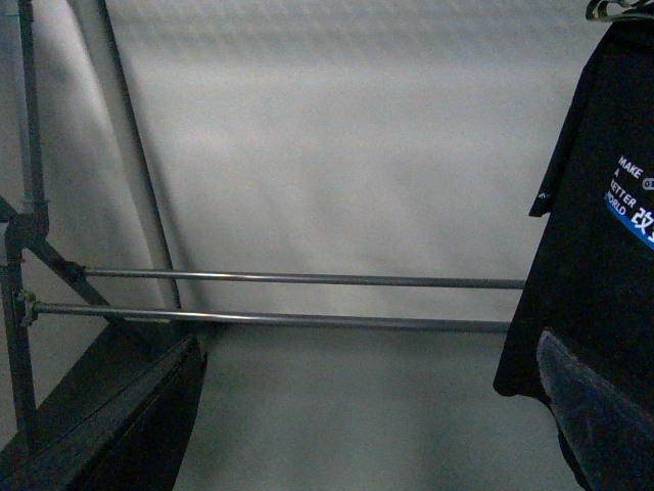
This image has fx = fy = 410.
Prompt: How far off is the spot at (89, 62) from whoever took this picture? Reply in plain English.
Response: The spot at (89, 62) sits about 110.2 cm away.

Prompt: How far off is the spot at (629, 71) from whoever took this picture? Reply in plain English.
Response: The spot at (629, 71) sits about 56.1 cm away.

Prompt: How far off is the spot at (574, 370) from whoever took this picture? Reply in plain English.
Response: The spot at (574, 370) sits about 8.5 cm away.

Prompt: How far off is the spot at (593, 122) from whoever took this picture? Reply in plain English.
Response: The spot at (593, 122) sits about 62.2 cm away.

